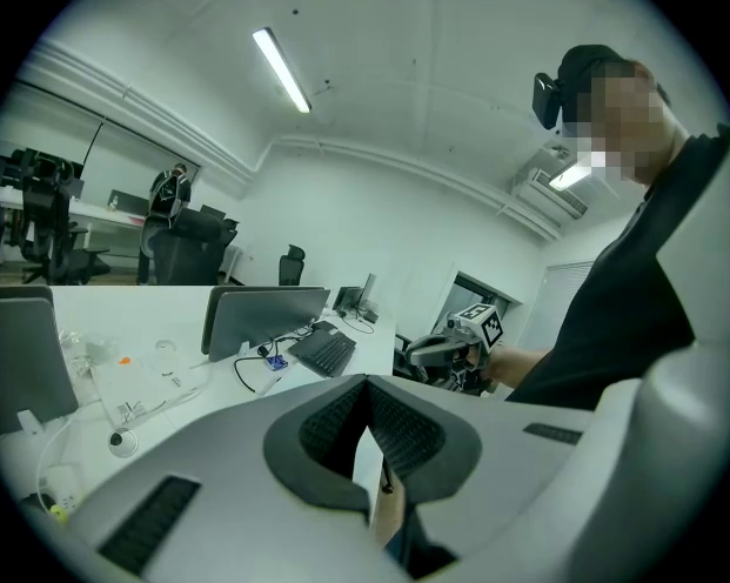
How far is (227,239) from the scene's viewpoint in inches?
93.46

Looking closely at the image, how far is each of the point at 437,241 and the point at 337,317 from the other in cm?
181.1

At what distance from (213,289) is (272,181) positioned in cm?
343.2

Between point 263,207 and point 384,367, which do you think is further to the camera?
point 263,207

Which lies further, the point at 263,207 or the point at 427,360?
the point at 263,207

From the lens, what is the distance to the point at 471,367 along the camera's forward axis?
0.947 feet

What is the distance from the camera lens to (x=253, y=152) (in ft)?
7.945

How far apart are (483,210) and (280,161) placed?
12.124ft

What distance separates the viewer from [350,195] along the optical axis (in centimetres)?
258.5

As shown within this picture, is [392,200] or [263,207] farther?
[263,207]

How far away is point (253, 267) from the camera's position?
292.6 centimetres

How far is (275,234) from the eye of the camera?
2826 millimetres

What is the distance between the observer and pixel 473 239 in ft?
7.587

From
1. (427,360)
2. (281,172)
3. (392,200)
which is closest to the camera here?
(427,360)

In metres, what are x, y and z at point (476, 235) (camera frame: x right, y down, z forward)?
(1.641, -0.821, 2.301)

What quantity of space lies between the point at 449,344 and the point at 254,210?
12.468 ft

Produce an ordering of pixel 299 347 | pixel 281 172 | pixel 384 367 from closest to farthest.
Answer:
pixel 299 347 → pixel 384 367 → pixel 281 172

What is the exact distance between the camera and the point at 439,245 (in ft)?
7.866

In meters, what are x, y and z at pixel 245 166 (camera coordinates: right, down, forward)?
(-2.013, -2.099, 2.281)

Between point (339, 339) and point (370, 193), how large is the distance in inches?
92.81

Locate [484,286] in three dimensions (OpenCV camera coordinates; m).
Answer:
(1.813, -0.078, 2.396)

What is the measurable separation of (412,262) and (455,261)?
0.634 meters

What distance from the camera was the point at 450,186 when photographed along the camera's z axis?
212.8cm
